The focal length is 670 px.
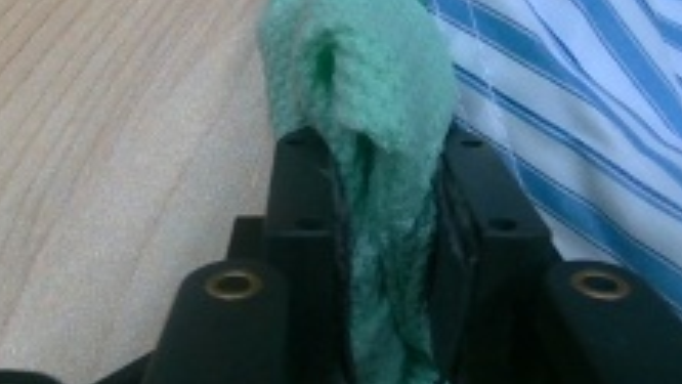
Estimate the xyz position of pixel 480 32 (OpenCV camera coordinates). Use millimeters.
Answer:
(23, -26, 109)

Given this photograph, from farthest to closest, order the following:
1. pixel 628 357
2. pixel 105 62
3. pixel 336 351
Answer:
pixel 105 62, pixel 336 351, pixel 628 357

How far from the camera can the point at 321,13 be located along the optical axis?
0.095 m

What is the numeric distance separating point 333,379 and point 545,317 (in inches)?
1.07

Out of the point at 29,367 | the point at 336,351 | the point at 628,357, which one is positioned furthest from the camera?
the point at 29,367

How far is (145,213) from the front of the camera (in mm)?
113

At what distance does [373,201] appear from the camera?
0.317 feet

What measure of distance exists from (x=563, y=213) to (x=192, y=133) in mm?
64

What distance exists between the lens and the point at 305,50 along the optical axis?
0.317ft

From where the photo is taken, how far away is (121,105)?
12.0 cm

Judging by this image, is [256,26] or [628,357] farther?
[256,26]

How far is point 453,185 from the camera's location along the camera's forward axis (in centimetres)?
9.0

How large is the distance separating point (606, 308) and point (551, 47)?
2.10 inches

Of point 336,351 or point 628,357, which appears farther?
point 336,351

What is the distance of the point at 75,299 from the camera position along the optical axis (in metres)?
0.107

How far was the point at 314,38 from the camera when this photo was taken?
0.095 m

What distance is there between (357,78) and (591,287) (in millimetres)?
41

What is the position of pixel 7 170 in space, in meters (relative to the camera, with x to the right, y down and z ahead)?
(-0.058, -0.004, 0.115)

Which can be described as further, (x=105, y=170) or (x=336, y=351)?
(x=105, y=170)

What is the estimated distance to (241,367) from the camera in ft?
0.203

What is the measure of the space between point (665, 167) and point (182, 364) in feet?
0.265

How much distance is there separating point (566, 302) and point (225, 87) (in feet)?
0.250

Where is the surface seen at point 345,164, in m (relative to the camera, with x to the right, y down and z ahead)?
(0.001, -0.004, 0.098)
